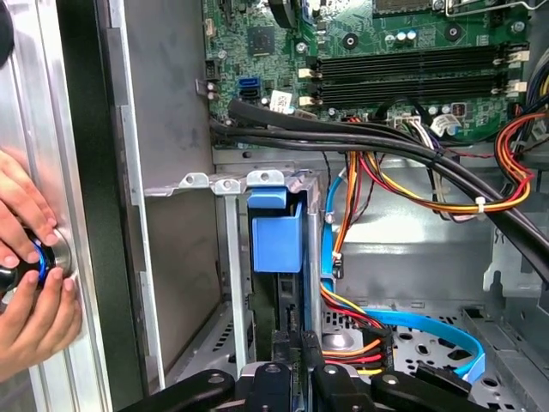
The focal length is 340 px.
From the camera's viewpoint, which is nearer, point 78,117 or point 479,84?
point 78,117

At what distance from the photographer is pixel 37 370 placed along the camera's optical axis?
403mm

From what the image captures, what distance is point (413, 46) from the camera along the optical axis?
0.26 m

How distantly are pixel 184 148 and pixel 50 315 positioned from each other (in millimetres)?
242

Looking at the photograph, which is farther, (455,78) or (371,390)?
(455,78)

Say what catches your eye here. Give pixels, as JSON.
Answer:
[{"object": "blue data cable", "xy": [429, 322]}]

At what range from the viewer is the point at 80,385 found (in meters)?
0.40

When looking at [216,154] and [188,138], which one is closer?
[188,138]

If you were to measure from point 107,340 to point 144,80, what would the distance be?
0.477ft

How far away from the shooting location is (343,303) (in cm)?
20.5

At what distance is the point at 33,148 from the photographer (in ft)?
1.17

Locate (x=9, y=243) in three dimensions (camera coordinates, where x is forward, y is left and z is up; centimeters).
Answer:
(31.8, 25.2, -3.2)

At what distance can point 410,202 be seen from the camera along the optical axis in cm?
29.4

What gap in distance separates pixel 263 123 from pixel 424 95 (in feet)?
0.42

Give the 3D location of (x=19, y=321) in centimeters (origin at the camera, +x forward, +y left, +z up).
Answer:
(33.0, 25.2, -11.0)

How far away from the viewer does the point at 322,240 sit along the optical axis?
23.6 cm

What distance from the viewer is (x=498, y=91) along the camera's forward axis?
0.810 feet

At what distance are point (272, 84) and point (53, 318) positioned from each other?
1.059ft
